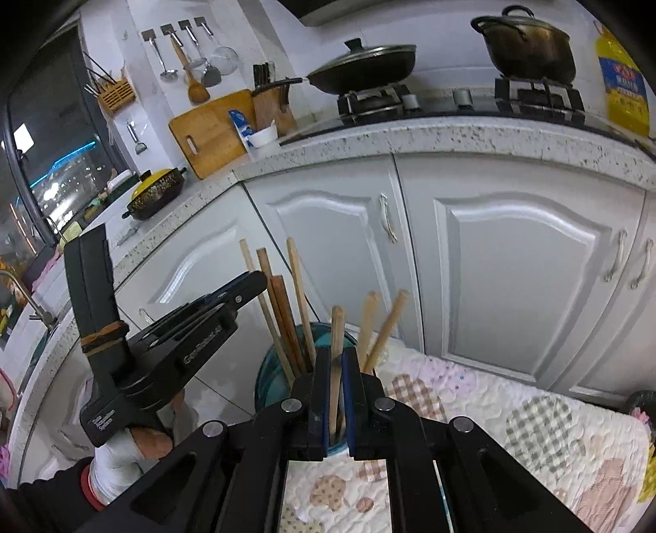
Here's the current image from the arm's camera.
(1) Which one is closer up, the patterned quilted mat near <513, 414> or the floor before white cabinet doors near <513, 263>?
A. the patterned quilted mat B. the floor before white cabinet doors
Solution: A
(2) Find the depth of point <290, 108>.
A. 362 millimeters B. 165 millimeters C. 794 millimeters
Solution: C
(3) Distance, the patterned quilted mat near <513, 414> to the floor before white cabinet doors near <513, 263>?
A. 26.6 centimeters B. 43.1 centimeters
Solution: A
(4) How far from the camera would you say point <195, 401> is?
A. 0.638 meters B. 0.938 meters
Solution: A
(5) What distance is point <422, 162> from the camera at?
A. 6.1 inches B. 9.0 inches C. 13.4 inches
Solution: C
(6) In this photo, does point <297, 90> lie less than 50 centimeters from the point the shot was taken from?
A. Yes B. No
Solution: B
